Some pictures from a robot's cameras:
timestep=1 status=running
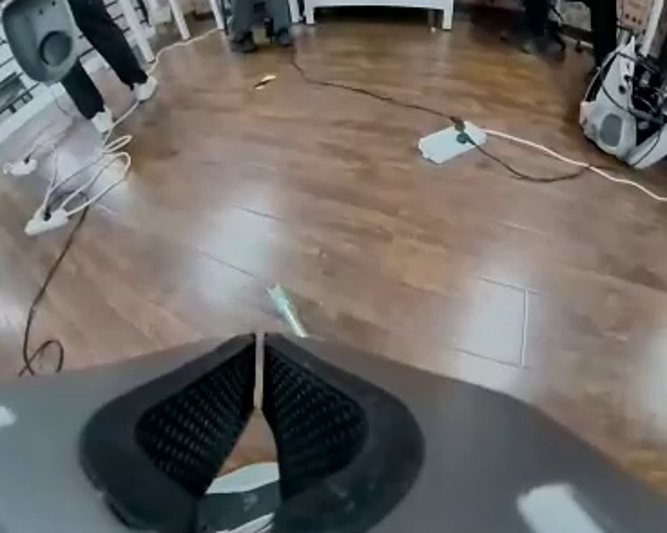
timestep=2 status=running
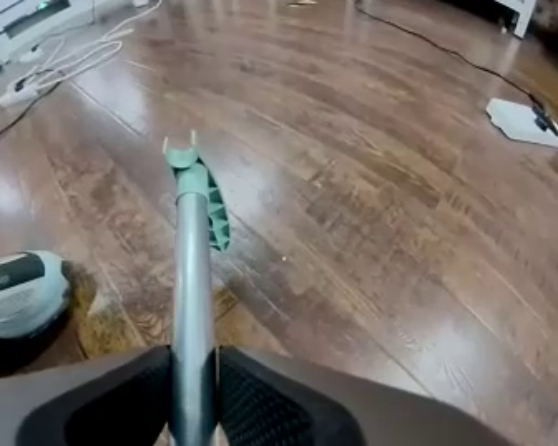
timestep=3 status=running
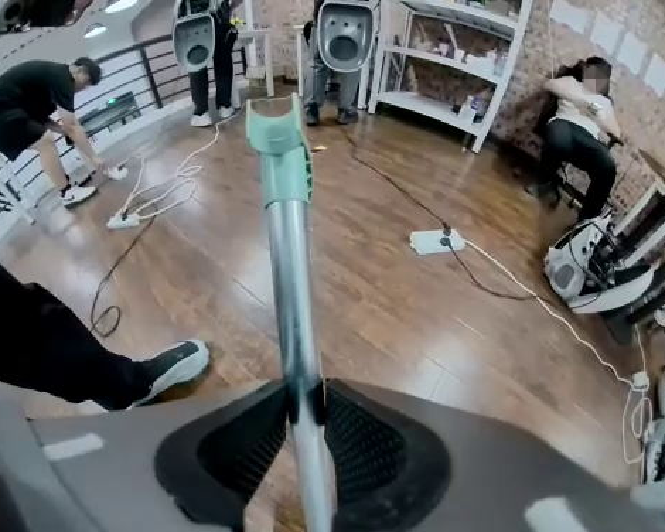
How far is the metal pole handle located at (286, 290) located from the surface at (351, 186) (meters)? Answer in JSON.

{"answer_m": 0.945}

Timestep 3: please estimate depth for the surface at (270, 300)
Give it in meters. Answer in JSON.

{"answer_m": 0.602}

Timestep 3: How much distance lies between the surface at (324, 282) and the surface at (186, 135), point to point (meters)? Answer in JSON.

{"answer_m": 1.706}

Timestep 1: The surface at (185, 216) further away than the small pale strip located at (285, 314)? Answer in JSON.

{"answer": true}

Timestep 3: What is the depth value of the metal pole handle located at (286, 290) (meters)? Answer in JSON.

{"answer_m": 0.096}

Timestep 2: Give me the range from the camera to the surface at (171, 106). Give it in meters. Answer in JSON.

{"answer_m": 0.419}

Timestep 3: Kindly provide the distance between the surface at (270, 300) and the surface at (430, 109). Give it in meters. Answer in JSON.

{"answer_m": 1.829}

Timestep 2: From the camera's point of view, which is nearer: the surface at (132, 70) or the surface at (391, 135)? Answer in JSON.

{"answer": "surface at (391, 135)"}

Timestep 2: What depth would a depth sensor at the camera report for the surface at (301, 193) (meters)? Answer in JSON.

{"answer_m": 0.318}

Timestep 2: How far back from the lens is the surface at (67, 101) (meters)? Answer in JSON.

{"answer_m": 0.462}

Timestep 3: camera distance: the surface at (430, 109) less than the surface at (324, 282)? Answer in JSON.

{"answer": false}

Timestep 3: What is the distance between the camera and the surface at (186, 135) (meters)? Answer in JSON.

{"answer_m": 1.324}

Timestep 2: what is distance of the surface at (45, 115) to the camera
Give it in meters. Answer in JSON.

{"answer_m": 0.436}

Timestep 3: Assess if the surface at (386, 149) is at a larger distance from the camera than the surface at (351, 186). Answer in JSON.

{"answer": true}

